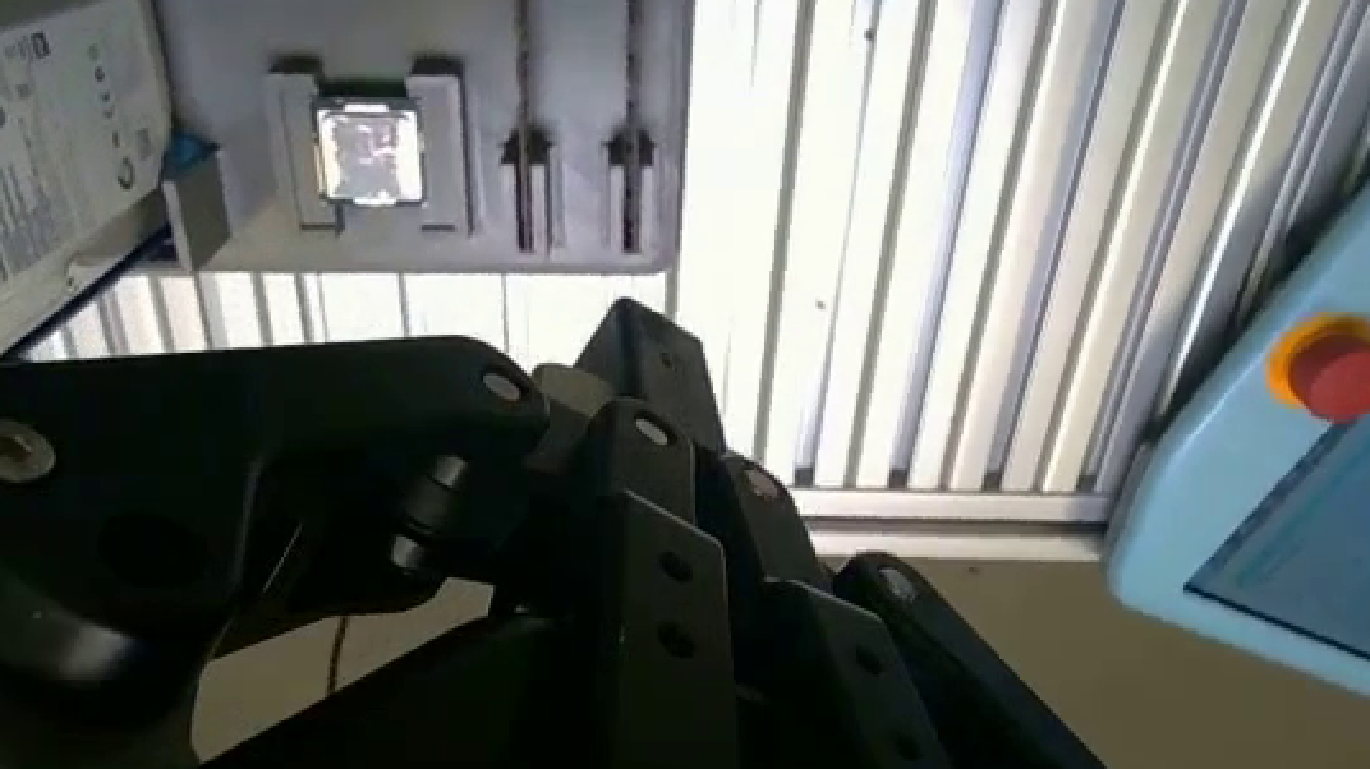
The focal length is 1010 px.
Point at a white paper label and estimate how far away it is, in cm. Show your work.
Position in the image: (44, 111)
Edges: (21, 27), (86, 240)
Span in the image = sqrt((86 - 21)^2 + (240 - 27)^2) = 223 px
True span ≈ 5.8 cm
Distance = focal length * true span / span in the image = 1010 * 5.8 / 223 = 26.3 cm
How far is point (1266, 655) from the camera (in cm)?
42.1
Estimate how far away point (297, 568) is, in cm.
9.8
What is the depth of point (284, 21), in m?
0.33
